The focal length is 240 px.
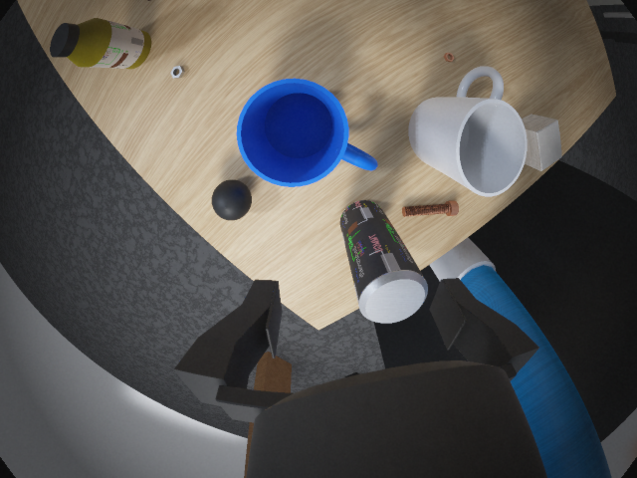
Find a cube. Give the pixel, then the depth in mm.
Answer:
[541,141], 173 mm

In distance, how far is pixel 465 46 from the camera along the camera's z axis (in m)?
0.17

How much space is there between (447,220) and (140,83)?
410mm

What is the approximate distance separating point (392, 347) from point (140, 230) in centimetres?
142.4

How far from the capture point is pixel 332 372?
76.78 inches

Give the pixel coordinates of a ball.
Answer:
(231, 199)

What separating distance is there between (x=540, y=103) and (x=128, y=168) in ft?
5.07

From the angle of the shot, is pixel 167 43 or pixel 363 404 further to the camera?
pixel 167 43

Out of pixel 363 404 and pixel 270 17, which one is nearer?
pixel 363 404

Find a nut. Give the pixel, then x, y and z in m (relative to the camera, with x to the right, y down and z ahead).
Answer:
[446, 57], at (0.134, -0.190, 0.175)

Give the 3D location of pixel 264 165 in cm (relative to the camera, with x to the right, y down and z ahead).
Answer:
(-4.0, -5.4, 16.9)

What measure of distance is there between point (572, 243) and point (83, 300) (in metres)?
3.20

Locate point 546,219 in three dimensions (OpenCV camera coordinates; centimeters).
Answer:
(61.0, -5.2, 43.3)

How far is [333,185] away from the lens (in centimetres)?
25.4

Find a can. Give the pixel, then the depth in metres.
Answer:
[380, 265], 0.161 metres

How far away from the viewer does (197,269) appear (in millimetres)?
1307

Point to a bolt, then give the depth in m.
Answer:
[429, 209], 0.257 m

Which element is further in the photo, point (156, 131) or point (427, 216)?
point (427, 216)

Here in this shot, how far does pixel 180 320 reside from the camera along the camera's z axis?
5.090 ft

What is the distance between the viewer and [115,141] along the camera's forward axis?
0.678 ft

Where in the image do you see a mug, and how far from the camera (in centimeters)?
(296, 133), 22.1 centimeters

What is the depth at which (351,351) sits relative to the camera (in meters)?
1.76

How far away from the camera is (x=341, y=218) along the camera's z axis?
26.3 centimetres
